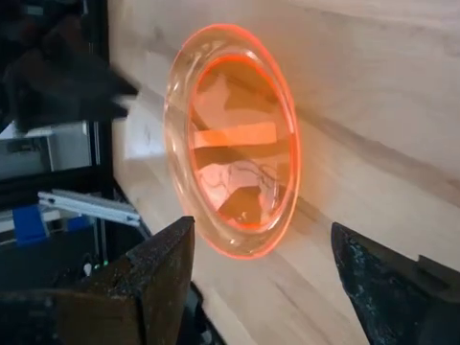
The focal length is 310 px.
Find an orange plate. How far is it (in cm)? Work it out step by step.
Pixel: (232, 133)
Endpoints: (211, 26), (253, 257)
Size in pixels = √((253 - 211)² + (257 - 26)²) = 235 px
Physical size ≈ 15.3 cm
Distance from the camera = focal length × physical size / size in pixels = 310 × 15.3 / 235 = 20.2 cm
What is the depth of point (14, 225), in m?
3.203
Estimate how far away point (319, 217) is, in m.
0.166
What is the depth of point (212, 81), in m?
0.223
